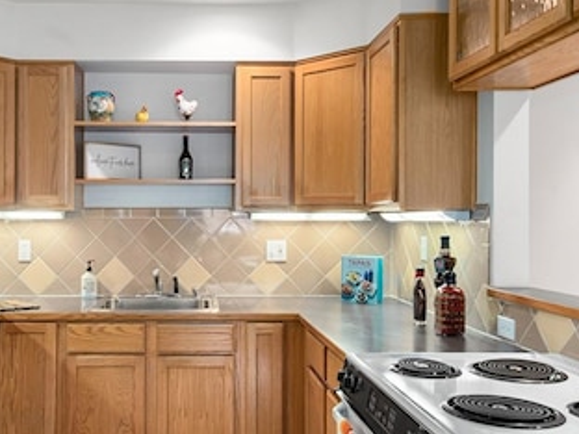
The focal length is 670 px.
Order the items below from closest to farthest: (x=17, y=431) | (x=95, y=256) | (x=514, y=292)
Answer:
(x=514, y=292) → (x=17, y=431) → (x=95, y=256)

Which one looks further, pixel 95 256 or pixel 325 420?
pixel 95 256

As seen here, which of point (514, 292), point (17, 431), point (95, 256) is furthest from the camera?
point (95, 256)

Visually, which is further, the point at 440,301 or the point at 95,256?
the point at 95,256

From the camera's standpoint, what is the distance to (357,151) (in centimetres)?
323

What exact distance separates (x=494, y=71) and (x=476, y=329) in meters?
1.02

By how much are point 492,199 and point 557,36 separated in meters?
0.88

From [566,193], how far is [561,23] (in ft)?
3.34

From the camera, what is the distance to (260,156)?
11.5 feet

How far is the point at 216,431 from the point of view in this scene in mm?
3167

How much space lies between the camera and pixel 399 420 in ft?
5.32

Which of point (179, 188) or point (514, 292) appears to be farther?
point (179, 188)

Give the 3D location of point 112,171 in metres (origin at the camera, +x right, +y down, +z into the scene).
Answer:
(-0.98, -0.25, 3.61)

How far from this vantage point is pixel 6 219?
358 cm

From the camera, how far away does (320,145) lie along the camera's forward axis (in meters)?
3.39

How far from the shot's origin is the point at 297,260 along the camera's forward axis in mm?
3797

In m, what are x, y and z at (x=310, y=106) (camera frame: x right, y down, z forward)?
(0.10, -0.56, 3.43)

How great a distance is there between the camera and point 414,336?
2.55 meters

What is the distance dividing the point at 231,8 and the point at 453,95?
53.7 inches

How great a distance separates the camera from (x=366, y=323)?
286cm

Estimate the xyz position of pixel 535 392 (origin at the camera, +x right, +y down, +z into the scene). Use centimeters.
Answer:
(62, 45, 178)

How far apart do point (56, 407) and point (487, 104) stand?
2323 mm

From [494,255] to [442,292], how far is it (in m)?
0.24
